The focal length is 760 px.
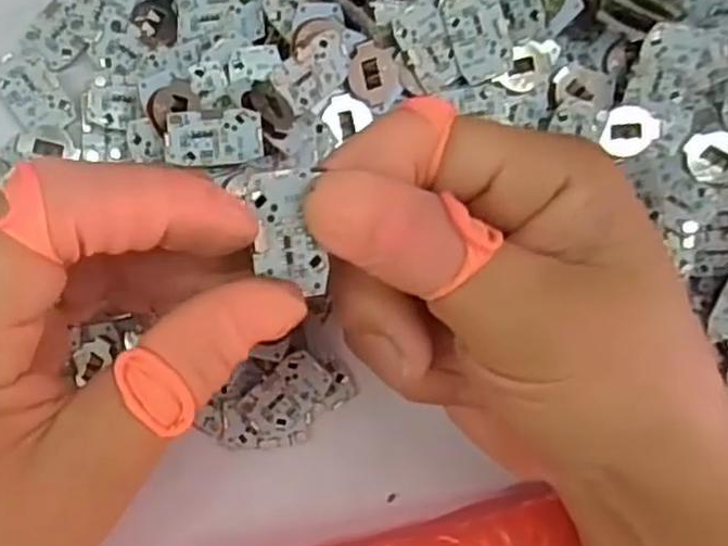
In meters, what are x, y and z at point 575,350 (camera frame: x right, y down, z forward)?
(0.045, 0.018, 0.193)

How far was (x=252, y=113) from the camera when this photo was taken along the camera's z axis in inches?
9.27

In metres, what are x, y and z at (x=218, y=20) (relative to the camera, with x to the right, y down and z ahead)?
(-0.052, -0.087, 0.259)

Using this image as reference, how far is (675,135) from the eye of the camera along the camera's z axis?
11.92 inches

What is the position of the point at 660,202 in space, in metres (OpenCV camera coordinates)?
(0.096, -0.024, 0.300)

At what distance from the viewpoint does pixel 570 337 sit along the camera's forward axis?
0.192 m

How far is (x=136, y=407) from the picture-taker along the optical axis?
0.509 feet

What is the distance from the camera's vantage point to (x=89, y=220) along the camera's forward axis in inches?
5.38

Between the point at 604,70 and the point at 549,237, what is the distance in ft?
0.461

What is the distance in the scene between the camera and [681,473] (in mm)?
214

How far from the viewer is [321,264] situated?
0.181 metres

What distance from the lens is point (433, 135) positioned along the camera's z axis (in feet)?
0.628

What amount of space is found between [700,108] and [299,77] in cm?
14.9

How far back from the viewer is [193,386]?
15.9cm

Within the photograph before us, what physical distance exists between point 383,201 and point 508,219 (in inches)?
1.35
